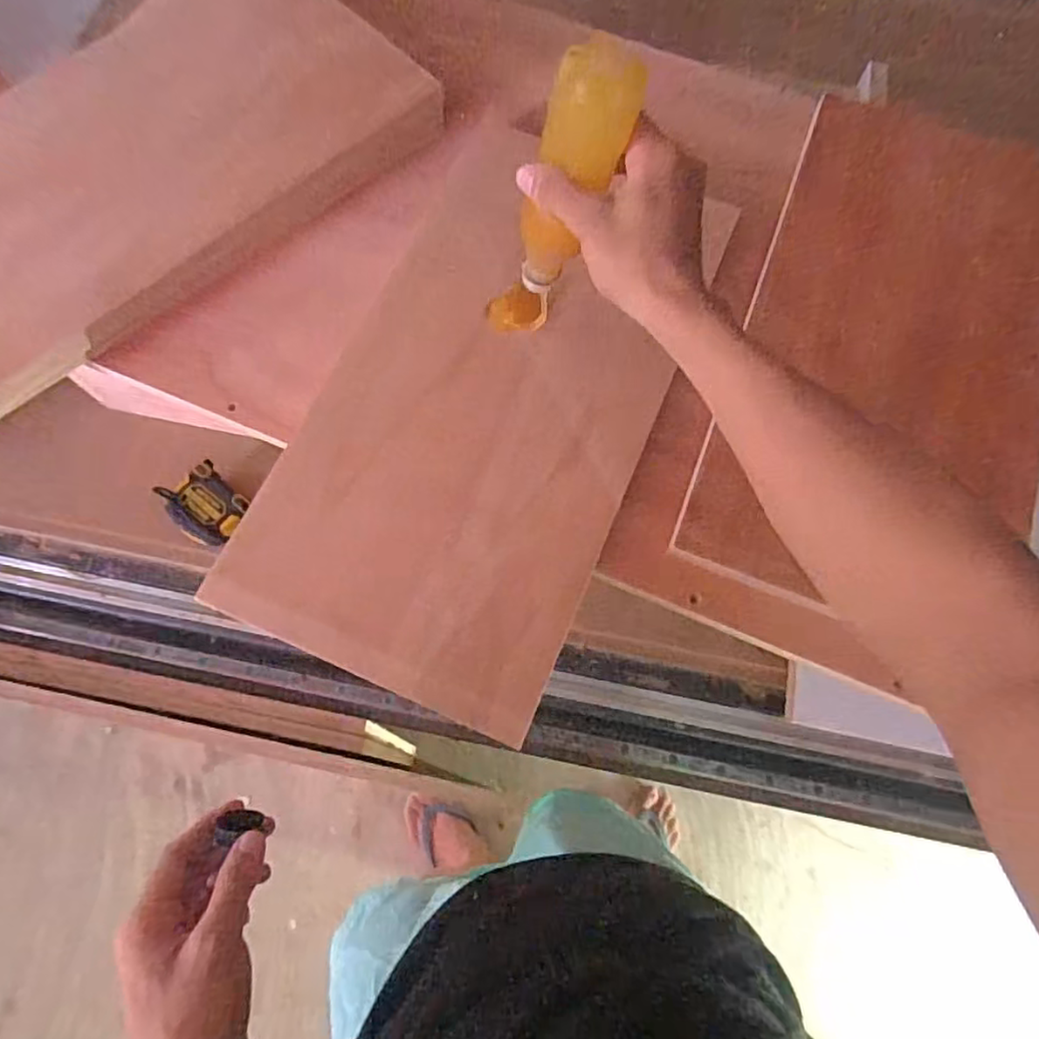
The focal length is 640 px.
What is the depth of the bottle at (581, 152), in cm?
42.5
